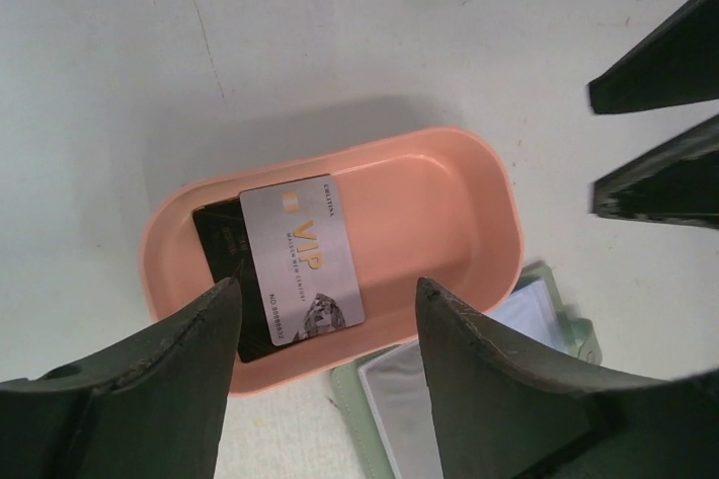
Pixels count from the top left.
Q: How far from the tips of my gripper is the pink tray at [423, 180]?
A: around 13.5 centimetres
